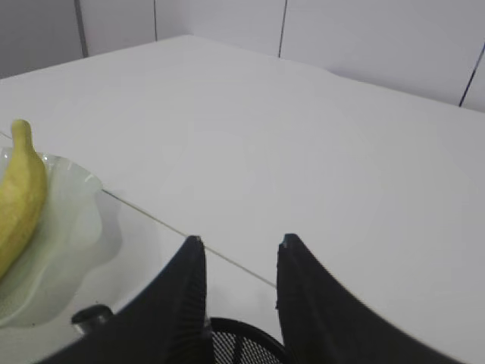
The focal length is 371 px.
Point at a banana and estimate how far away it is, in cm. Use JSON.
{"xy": [18, 197], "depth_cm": 33.7}
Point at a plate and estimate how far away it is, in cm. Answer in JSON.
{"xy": [68, 243], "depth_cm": 32.2}
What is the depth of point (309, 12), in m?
0.82
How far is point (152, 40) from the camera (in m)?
1.21
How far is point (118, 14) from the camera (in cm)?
125.6
